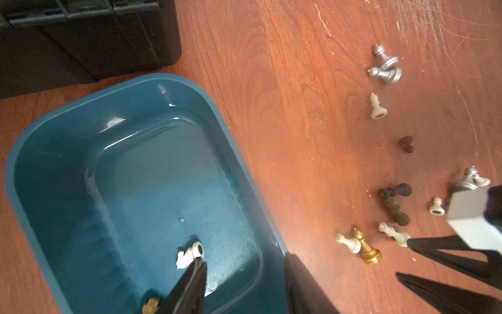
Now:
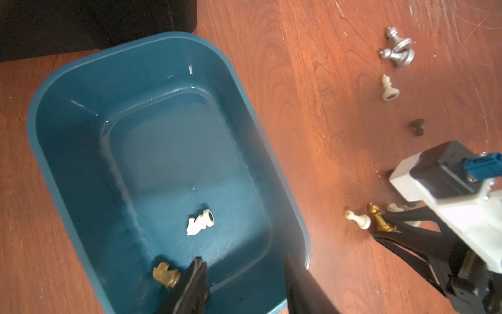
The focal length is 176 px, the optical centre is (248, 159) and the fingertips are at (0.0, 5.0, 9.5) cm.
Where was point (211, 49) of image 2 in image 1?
[189, 87]
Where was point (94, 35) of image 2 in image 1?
[75, 72]
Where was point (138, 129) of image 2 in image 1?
[124, 163]
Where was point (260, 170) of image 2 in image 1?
[247, 199]
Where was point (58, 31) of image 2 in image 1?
[37, 73]
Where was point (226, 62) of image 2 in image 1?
[205, 97]
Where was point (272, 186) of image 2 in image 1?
[257, 214]
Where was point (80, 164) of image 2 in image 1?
[63, 210]
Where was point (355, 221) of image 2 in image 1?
[346, 245]
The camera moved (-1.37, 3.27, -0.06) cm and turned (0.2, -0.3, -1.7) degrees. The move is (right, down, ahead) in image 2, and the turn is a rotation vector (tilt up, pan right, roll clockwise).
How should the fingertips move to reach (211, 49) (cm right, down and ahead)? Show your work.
In image 1: (189, 87)
Lens distortion: small
With the camera's turn undone = (189, 87) rotated by (-0.2, 0.3, 1.7) degrees = (192, 86)
Parallax in y = 86 - 49 = 37 px
Pixels from centre = 86 - 159 = -73 px
Depth = (focal length * move down - pixels from centre * move ahead) / parallax = (176 * 3.27 - (-73) * (-0.06)) / 37 = (575.52 - 4.38) / 37 = 571.14 / 37 = 15.4 cm
Right of the camera ~ -3.3 cm
Down from the camera ~ -9.0 cm
Offset = (right, down, depth) - fingertips = (-3.3, -9.0, 15.4) - (0.0, 5.0, 9.5) = (-3.3, -14.0, 5.9) cm
Between the fingers? no
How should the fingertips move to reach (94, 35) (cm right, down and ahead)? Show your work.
In image 1: (75, 72)
Lens distortion: small
With the camera's turn undone = (75, 72) rotated by (-0.2, 0.3, 1.7) degrees = (80, 68)
Parallax in y = 68 - 35 = 33 px
Pixels from centre = 68 - 159 = -91 px
Depth = (focal length * move down - pixels from centre * move ahead) / parallax = (176 * 3.27 - (-91) * (-0.06)) / 33 = (575.52 - 5.46) / 33 = 570.06 / 33 = 17.3 cm
Right of the camera ~ -15.2 cm
Down from the camera ~ -11.5 cm
Offset = (right, down, depth) - fingertips = (-15.2, -11.5, 17.3) - (0.0, 5.0, 9.5) = (-15.2, -16.5, 7.8) cm
Between the fingers? no
